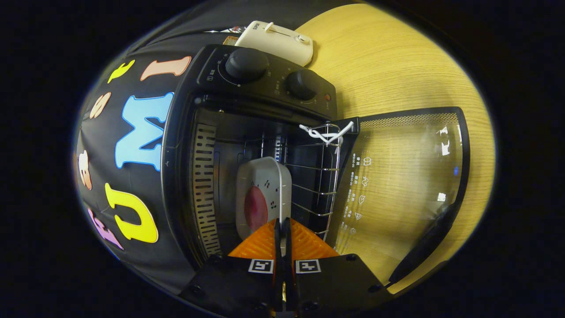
[INFO] the black toaster oven near [265, 84] distance from lens (inches): 4
[INFO] range to the spot at [285, 92] (inches): 5
[INFO] measured depth of the spot at [376, 203] (inches): 5
[INFO] far object the spot at [353, 79] vs the spot at [379, 79]: spot at [353, 79]
[INFO] foreground pick, the spot at [284, 132] vs the spot at [210, 94]: spot at [210, 94]
[INFO] point-to-point distance the spot at [353, 79]–the black toaster oven near [265, 84] (inches): 5
